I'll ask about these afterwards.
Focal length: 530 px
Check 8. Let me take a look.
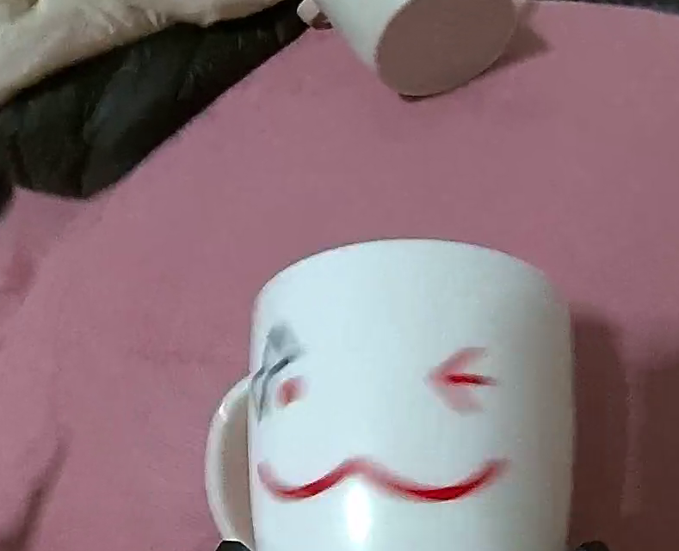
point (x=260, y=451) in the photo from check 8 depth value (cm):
10
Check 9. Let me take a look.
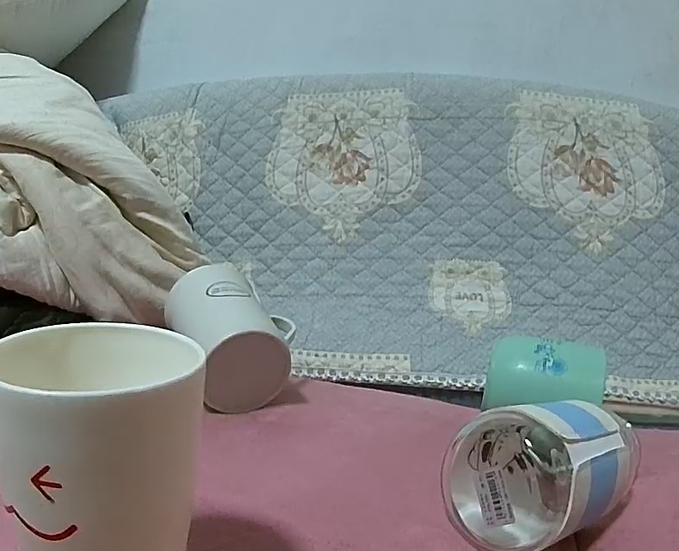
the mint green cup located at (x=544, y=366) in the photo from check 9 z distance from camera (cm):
36
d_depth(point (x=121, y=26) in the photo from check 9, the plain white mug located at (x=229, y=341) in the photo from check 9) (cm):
45
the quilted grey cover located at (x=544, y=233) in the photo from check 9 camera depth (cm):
56
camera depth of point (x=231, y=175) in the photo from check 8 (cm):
26
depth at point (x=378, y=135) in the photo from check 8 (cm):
24
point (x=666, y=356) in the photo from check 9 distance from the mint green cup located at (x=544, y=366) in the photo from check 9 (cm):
23
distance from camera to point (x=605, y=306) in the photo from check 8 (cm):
16
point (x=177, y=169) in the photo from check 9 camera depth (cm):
70
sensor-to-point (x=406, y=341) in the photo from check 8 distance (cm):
9
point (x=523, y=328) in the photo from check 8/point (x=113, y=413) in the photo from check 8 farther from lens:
point (x=113, y=413) in the photo from check 8
